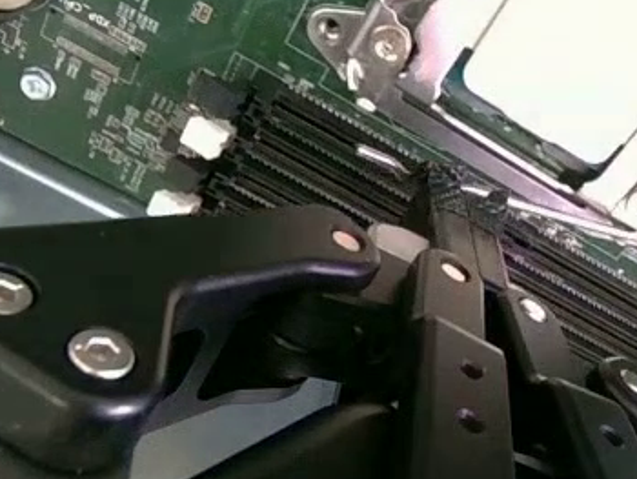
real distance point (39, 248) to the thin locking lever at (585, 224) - 12.9cm
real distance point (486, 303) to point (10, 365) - 7.9cm
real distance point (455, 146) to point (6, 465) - 12.0cm
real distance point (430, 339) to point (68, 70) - 11.8cm
